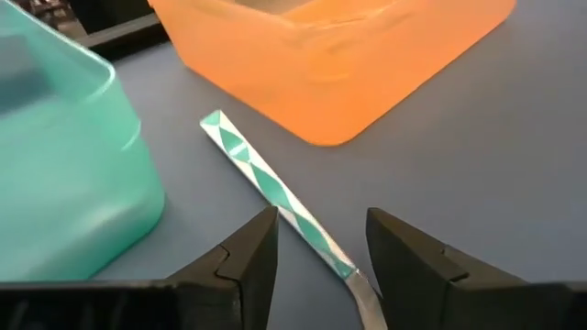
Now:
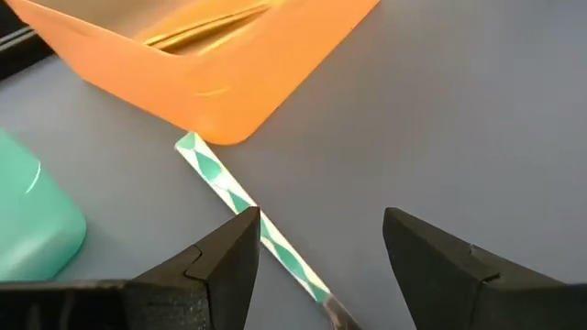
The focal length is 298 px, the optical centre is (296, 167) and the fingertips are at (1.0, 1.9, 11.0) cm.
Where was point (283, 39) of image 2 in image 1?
[415, 32]
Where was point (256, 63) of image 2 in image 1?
[382, 52]
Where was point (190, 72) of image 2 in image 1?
[310, 49]
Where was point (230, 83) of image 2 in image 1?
[352, 71]
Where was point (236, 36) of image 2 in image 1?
[367, 18]
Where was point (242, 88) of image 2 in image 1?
[361, 78]
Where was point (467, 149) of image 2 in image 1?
out of view
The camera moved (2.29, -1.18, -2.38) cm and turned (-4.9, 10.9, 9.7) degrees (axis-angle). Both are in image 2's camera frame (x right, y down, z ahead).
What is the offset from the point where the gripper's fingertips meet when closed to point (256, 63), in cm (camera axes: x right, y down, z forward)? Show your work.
Same point in image 1: (382, 52)
Lens distortion: small
Corrected for the turn = (382, 52) rotated by (4.9, -10.9, -9.7) degrees = (303, 17)
Shift in x = 303 − 256 = 47 px
Pixels from centre = 303 − 296 = 7 px
Depth = (focal length × move right − pixels from centre × move ahead) ÷ shift = (298 × 2.29 − 7 × (-2.38)) ÷ 47 = (682.42 − (-16.66)) ÷ 47 = 699.08 ÷ 47 = 14.9 cm
Right of the camera = (x − centre x) × depth ÷ focal length = (256 − 296) × 14.9 ÷ 298 = -2.0 cm
Down from the camera = (y − centre y) × depth ÷ focal length = (63 − 167) × 14.9 ÷ 298 = -5.2 cm
From the fingertips = (right, down, depth) − fingertips = (-2.0, -5.2, 14.9) − (1.0, 1.9, 11.0) = (-3.0, -7.1, 3.9) cm
Between the fingers? no
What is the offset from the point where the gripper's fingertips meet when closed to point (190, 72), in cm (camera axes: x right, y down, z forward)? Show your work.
Same point in image 1: (310, 49)
Lens distortion: small
Corrected for the turn = (310, 49) rotated by (4.9, -10.9, -9.7) degrees = (229, 20)
Shift in y = 20 − 72 = -52 px
Pixels from centre = 20 − 167 = -147 px
Depth = (focal length × move down − pixels from centre × move ahead) ÷ shift = (298 × (-1.18) − (-147) × (-2.38)) ÷ (-52) = (-351.64 − 349.86) ÷ (-52) = -701.5 ÷ (-52) = 13.5 cm
Right of the camera = (x − centre x) × depth ÷ focal length = (190 − 296) × 13.5 ÷ 298 = -4.8 cm
Down from the camera = (y − centre y) × depth ÷ focal length = (72 − 167) × 13.5 ÷ 298 = -4.3 cm
From the fingertips = (right, down, depth) − fingertips = (-4.8, -4.3, 13.5) − (1.0, 1.9, 11.0) = (-5.8, -6.2, 2.5) cm
Between the fingers? no
